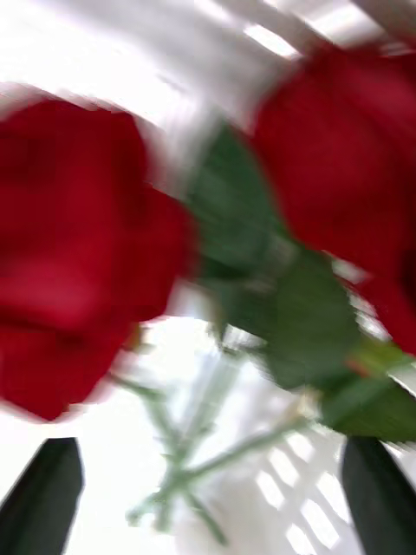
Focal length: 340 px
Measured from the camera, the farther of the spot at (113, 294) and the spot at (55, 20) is the spot at (55, 20).
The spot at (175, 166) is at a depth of 14.3 centimeters.
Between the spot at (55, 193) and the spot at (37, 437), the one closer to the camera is the spot at (55, 193).
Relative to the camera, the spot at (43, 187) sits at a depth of 7.8 centimeters.
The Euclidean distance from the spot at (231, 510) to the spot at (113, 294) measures 24.2 centimeters.
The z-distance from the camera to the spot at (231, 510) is 25.4 centimeters.
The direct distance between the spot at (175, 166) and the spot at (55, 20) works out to 6.2 centimeters.
